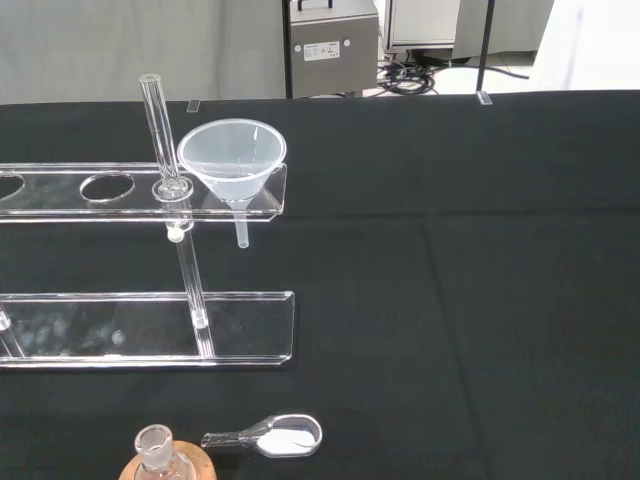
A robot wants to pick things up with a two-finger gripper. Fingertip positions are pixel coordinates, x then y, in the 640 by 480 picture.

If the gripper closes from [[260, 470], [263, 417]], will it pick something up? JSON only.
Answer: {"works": true}

